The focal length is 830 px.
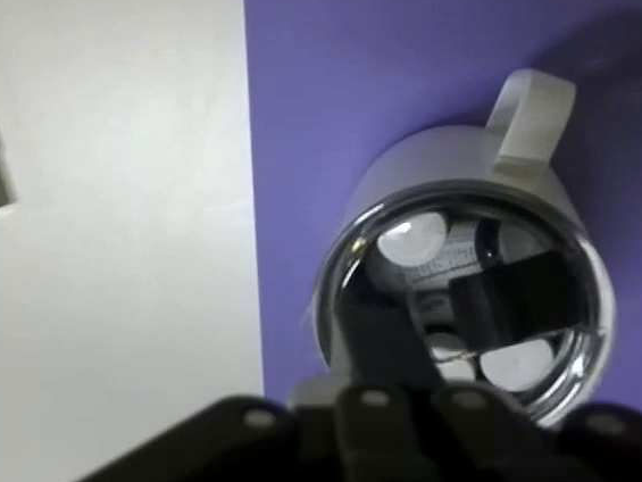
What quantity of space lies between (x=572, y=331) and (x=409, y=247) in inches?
2.05

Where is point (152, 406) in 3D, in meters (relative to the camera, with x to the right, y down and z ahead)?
(-0.080, 0.079, 0.389)

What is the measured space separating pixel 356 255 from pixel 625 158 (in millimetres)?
131

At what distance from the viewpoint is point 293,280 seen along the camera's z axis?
358 mm

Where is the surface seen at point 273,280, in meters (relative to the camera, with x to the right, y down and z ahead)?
(-0.021, 0.017, 0.359)

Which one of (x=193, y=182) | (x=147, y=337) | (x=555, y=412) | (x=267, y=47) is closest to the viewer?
(x=555, y=412)

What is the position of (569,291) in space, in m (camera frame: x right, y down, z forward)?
(0.070, 0.015, 0.245)

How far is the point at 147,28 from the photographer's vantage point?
1.101ft

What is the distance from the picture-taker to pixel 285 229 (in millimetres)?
352

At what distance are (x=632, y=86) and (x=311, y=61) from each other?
0.382 ft

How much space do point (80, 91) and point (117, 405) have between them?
150mm

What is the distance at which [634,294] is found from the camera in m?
0.340

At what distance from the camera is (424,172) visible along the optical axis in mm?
257

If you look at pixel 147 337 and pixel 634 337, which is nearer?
pixel 634 337

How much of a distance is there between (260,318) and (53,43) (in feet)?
0.482

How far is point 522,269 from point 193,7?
0.169m

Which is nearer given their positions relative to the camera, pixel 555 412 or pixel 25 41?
pixel 555 412

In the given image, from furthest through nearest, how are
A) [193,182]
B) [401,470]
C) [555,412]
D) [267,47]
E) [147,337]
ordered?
1. [147,337]
2. [193,182]
3. [267,47]
4. [555,412]
5. [401,470]

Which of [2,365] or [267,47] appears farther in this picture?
[2,365]

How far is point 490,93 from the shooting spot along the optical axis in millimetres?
325

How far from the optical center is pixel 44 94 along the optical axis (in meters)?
0.350

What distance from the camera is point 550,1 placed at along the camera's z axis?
12.30 inches

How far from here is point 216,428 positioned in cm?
11.5
